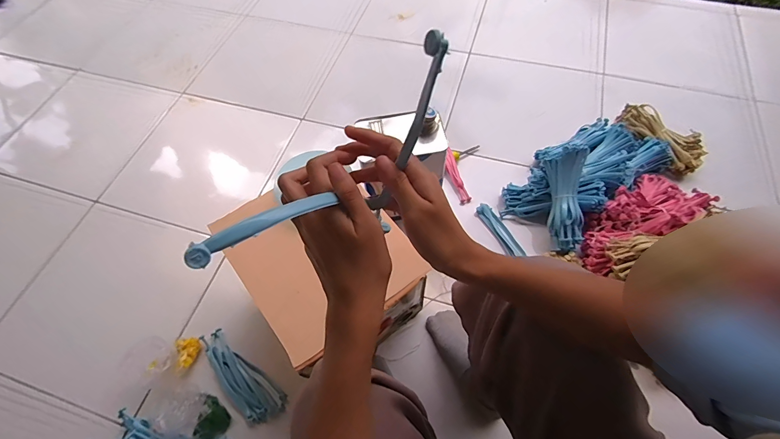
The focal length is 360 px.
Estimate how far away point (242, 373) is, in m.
0.69
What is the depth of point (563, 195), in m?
0.74
